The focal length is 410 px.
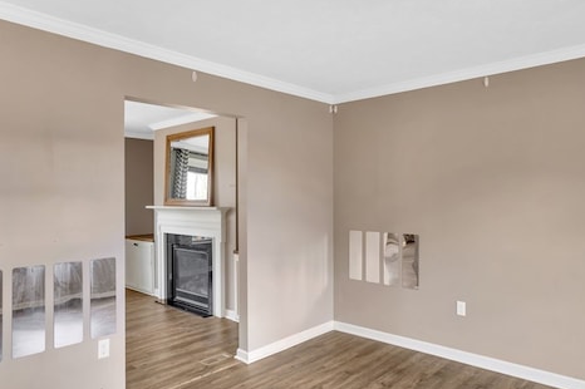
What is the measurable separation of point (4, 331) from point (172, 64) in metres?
2.04

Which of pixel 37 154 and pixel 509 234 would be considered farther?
pixel 509 234

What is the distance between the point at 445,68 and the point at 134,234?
5.72 metres

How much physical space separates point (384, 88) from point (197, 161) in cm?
259

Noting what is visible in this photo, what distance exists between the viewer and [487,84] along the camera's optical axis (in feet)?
11.0

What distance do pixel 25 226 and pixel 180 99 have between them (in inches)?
53.1

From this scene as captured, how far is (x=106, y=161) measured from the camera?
2.72 m

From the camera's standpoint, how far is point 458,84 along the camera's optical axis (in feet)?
11.6

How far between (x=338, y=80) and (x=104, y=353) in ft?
9.58

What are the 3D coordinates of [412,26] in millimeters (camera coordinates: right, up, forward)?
(769, 1073, 2595)

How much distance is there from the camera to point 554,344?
304 cm

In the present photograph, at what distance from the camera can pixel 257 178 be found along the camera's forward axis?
146 inches

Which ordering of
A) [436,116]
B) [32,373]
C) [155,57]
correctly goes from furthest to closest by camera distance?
1. [436,116]
2. [155,57]
3. [32,373]

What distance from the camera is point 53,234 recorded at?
2.50 metres

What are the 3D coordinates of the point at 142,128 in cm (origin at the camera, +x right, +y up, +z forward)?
(-235, 103, 644)

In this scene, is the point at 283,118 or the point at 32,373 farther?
the point at 283,118

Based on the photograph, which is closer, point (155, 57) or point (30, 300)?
point (30, 300)

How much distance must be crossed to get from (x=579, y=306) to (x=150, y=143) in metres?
6.65

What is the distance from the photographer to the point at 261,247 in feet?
12.3

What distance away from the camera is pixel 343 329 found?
4385 mm

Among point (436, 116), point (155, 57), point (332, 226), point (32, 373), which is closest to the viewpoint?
point (32, 373)

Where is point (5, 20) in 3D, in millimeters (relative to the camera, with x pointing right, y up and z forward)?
(-1625, 985, 2349)

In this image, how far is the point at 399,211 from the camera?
3.93 m
